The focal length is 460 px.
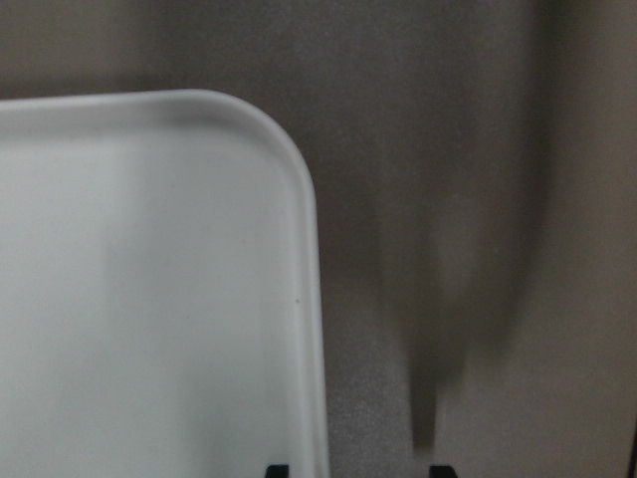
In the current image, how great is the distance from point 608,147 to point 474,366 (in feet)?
0.280

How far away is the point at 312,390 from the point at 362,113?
95mm

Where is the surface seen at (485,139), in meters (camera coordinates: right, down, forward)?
(0.053, -0.032, 0.149)

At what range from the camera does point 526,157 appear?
0.150 m

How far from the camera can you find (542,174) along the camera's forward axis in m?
0.151

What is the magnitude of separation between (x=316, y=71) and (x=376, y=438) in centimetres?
12.8

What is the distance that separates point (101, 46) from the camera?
0.143 m

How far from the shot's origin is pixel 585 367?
161mm

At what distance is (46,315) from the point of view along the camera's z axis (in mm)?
156

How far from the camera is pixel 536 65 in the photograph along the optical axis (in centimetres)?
14.5

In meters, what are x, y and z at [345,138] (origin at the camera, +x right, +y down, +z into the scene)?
(0.008, -0.032, 0.148)

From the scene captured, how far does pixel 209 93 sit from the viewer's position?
0.474ft

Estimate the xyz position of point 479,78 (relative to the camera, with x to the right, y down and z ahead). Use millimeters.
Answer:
(50, -50, 146)

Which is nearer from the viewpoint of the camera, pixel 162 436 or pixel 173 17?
pixel 173 17

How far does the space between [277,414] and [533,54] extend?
14.6cm

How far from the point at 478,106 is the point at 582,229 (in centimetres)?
5.5

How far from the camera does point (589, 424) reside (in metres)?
0.165

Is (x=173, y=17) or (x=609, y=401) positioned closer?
(x=173, y=17)

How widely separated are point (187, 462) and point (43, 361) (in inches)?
2.41

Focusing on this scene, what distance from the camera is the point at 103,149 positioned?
147 millimetres
